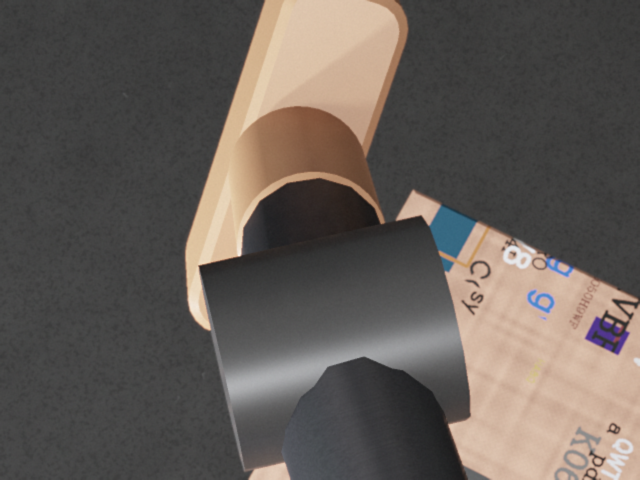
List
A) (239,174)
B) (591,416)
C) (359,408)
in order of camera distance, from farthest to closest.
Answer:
(591,416)
(239,174)
(359,408)

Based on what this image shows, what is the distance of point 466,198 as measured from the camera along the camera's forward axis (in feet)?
6.031

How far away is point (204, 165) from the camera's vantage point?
1.853 metres

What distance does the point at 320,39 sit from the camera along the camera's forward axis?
710 mm

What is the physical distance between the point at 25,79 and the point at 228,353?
1.344 m

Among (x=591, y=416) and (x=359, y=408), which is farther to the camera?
(x=591, y=416)

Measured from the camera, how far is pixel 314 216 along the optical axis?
62.2 centimetres

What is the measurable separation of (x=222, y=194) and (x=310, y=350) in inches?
6.61

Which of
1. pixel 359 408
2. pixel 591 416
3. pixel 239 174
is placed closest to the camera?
pixel 359 408

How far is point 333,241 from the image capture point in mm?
585

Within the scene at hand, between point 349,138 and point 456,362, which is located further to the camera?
point 349,138

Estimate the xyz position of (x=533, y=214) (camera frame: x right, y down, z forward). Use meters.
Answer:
(0.164, -0.020, 1.832)

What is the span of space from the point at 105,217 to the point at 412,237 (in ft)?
4.173

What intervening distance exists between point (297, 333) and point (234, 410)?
0.077 ft

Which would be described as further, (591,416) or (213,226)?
(591,416)

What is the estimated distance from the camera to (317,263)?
57.6 centimetres

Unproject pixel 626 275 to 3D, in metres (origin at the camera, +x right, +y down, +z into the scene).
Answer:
(0.233, 0.027, 1.812)

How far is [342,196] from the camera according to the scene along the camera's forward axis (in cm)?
64.2

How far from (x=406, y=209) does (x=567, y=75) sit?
79.6 centimetres

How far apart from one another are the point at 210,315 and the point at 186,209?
4.155 ft

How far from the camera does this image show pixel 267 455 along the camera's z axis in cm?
57.8

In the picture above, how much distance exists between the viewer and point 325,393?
56.4 centimetres

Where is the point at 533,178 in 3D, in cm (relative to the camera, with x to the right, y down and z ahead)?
(16.5, -4.7, 184.4)
